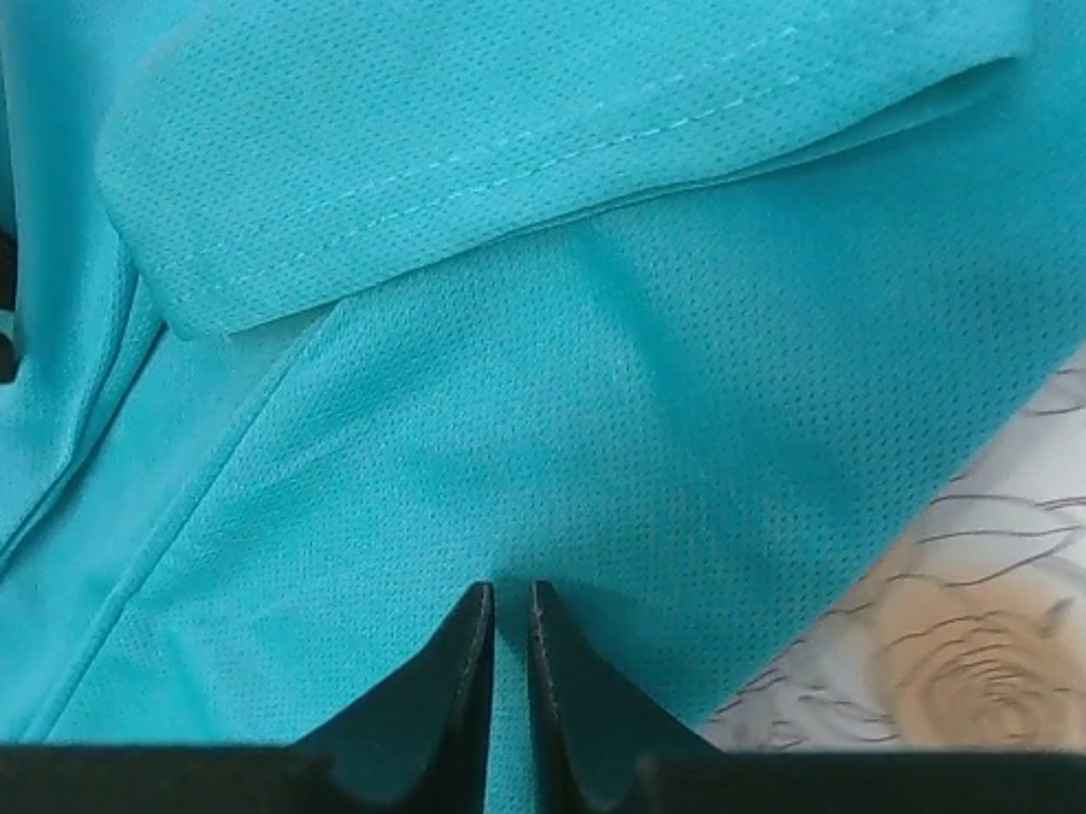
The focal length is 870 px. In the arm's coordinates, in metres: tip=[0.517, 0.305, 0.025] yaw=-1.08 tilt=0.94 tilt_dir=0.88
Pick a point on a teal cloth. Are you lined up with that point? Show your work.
Teal cloth: pixel (616, 276)
Spot straight below the gripper: (509, 600)
Gap right in the picture: about 0.021 m
Gap up in the picture: about 0.052 m
Picture right, in the arm's axes = (cos(yaw), sin(yaw)) = (cos(-1.08), sin(-1.08)) = (0.471, -0.882)
Picture up, in the arm's axes = (-sin(yaw), cos(yaw)) = (0.882, 0.471)
Move = gap right * picture right + gap up * picture up = 0.021 * (0.471, -0.882) + 0.052 * (0.882, 0.471) = (0.056, 0.006) m
New position = tip + move = (0.517, 0.305) + (0.056, 0.006) = (0.573, 0.311) m
Distance to move = sqrt(0.056^2 + 0.006^2) = 0.056 m
Lined up (within 0.02 m)? 0.056 >= 0.02, so no
